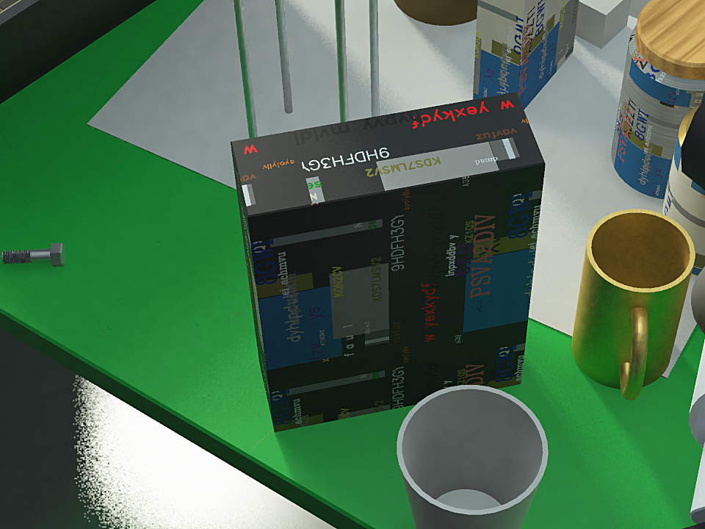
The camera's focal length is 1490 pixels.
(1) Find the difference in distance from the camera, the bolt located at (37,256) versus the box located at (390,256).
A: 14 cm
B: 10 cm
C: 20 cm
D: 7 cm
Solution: C: 20 cm
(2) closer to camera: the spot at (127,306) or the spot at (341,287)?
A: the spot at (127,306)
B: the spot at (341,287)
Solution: B: the spot at (341,287)
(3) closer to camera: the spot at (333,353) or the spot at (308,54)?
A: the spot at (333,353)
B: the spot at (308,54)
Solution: A: the spot at (333,353)
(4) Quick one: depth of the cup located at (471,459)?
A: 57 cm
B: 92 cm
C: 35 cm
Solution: B: 92 cm
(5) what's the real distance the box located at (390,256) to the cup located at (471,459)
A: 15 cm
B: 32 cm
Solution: A: 15 cm
